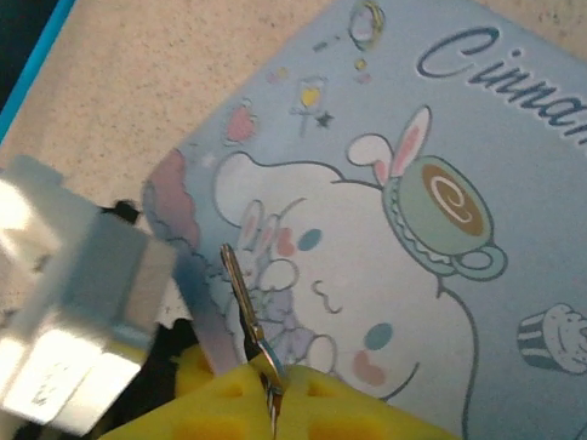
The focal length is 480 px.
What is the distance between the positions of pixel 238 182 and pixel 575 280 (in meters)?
0.111

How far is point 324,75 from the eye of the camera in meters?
0.168

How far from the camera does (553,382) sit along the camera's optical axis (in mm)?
105

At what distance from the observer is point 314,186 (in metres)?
0.156

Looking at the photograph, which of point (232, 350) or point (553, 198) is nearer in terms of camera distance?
point (553, 198)

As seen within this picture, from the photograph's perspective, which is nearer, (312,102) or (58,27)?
(312,102)

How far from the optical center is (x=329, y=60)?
0.168 m

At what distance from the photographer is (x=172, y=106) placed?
0.348m

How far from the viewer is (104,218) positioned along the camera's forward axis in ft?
0.398

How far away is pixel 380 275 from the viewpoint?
0.441ft

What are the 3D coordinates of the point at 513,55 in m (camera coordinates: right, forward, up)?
(0.060, 0.131, 0.045)

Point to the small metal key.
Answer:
[246,304]

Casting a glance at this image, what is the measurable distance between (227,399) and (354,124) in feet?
0.336

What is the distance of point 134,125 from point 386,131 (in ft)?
0.909

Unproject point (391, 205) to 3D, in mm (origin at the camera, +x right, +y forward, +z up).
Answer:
(28, 138, 4)

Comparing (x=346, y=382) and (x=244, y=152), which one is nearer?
(x=346, y=382)

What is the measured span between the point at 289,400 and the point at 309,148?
10.0 cm

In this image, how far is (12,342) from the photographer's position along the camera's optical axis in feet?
0.324
